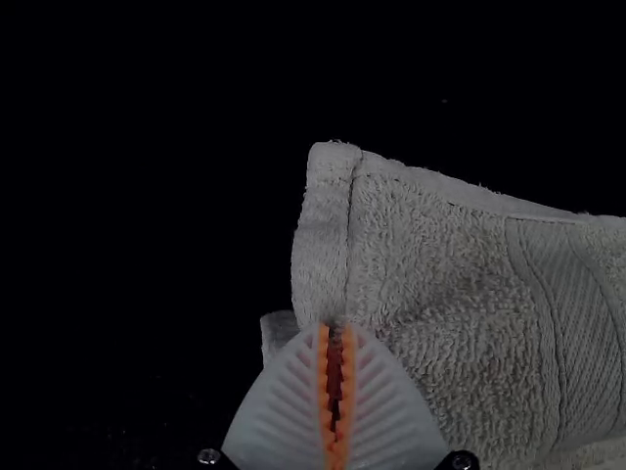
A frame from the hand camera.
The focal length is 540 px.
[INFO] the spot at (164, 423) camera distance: 17.8 cm
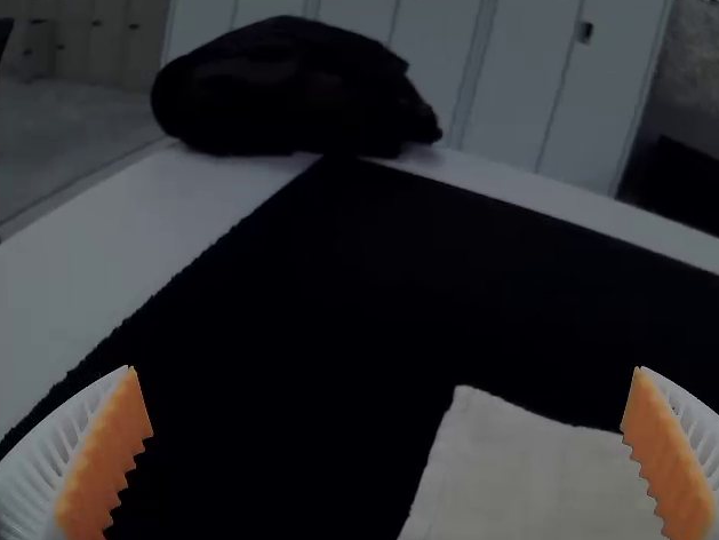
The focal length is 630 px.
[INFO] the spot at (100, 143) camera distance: 306.8 cm
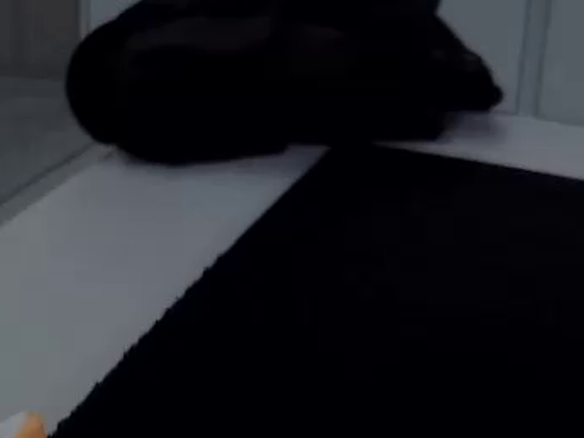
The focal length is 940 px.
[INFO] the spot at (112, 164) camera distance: 86.9 cm
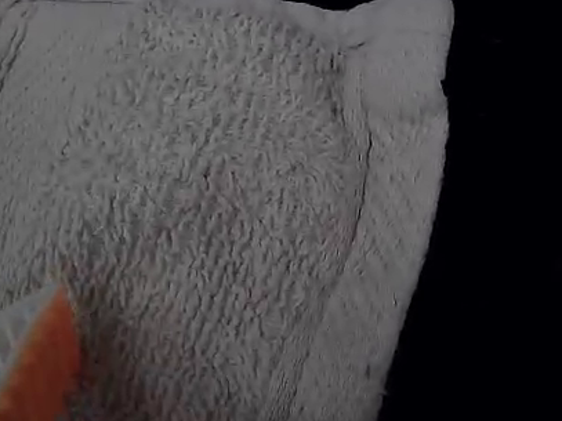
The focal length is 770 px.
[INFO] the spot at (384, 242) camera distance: 12.1 cm
